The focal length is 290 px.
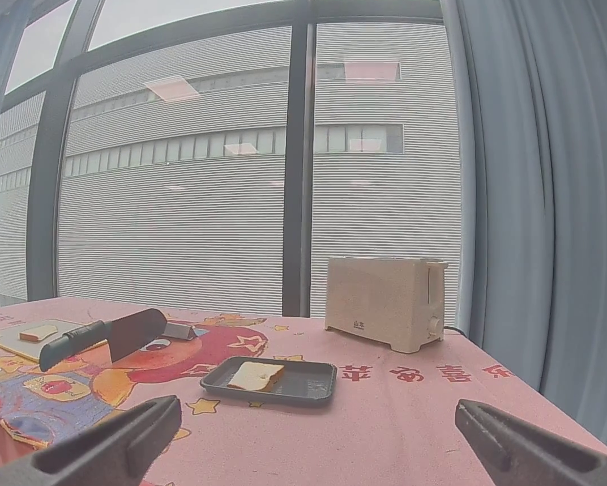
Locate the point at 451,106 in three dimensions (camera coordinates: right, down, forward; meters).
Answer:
(0.559, -0.528, 1.002)

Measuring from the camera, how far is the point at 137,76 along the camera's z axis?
1.307 meters

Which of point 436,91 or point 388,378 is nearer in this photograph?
point 388,378

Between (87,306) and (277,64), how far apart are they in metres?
1.133

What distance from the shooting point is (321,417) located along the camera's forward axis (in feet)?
0.921

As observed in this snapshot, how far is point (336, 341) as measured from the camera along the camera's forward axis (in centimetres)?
54.7

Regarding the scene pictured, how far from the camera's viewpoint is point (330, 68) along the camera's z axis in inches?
43.51

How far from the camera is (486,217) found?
2.657ft

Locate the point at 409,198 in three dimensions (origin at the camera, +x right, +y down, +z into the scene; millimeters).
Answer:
(382, -163, 1029)

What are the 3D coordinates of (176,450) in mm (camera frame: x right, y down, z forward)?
(-112, 177, 211)

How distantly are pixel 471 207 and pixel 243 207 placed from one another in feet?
2.673

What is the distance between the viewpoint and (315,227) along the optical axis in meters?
1.092

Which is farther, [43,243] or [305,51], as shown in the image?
[43,243]

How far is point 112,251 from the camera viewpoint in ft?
4.227

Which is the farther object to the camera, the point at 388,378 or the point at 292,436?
the point at 388,378

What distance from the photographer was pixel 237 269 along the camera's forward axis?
1.147 metres

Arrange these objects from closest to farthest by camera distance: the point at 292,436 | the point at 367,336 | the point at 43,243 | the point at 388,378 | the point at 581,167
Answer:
the point at 292,436, the point at 388,378, the point at 367,336, the point at 581,167, the point at 43,243

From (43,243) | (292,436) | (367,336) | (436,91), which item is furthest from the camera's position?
(43,243)

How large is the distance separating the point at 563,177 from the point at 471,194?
1.151 ft

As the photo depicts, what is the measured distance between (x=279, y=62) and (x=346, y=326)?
1.104m

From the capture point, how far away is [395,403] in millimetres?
305

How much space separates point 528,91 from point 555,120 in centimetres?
17.4

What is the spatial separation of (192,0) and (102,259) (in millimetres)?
1408
